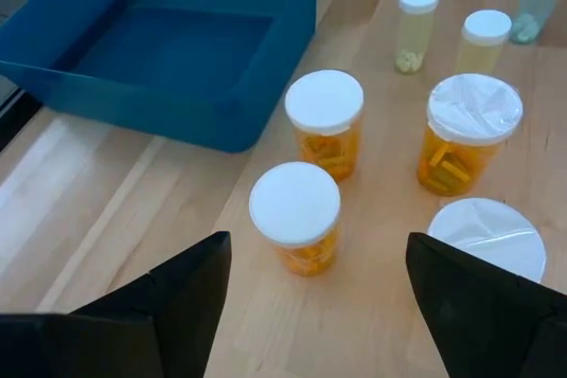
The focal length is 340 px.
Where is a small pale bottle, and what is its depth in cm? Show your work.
Pixel: (415, 24)
Endpoints: (398, 35), (429, 37)
Apparent size = sqrt((429 - 398)**2 + (37 - 35)**2) = 31 px
True size ~ 2.4 cm
Distance = focal length * true size / apparent size = 340 * 2.4 / 31 = 26.3 cm
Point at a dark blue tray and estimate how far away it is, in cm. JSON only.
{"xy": [169, 68], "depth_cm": 34.3}
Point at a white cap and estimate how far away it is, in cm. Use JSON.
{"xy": [479, 226], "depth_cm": 14.5}
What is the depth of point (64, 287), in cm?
24.0
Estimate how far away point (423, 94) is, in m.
0.278
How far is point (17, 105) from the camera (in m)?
0.331
